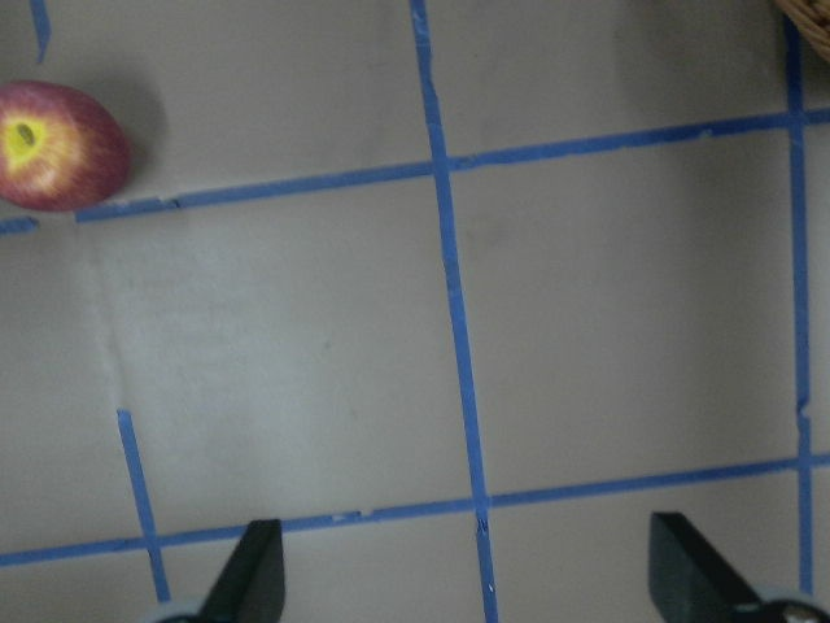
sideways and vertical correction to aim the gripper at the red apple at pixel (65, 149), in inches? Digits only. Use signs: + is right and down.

(-8, -5)

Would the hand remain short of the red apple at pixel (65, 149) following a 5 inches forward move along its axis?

yes

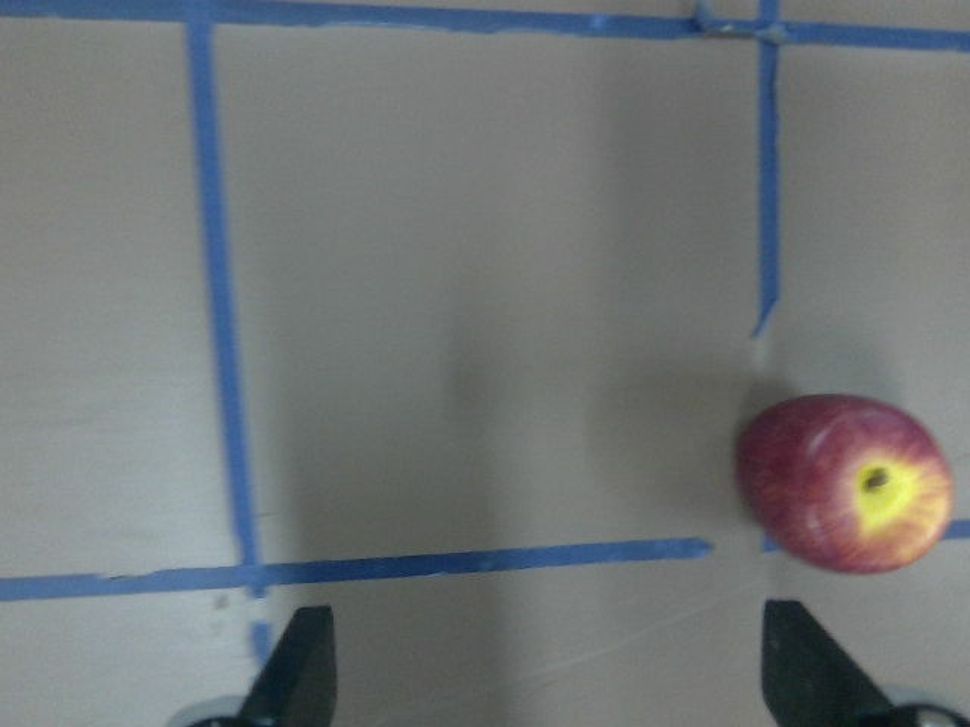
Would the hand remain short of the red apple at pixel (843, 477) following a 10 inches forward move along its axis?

no

